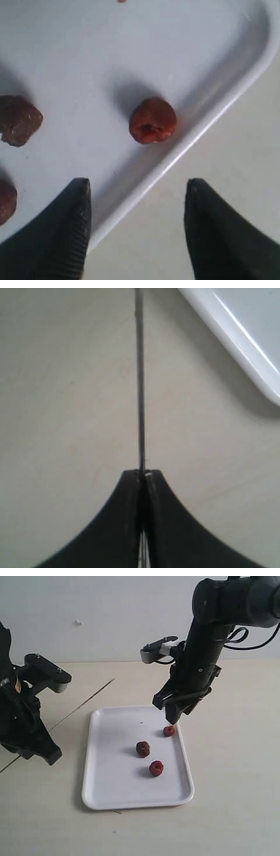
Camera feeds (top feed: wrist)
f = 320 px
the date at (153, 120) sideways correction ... Right by 8 mm.
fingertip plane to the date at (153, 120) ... 53 mm.
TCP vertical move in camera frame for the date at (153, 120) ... Up.
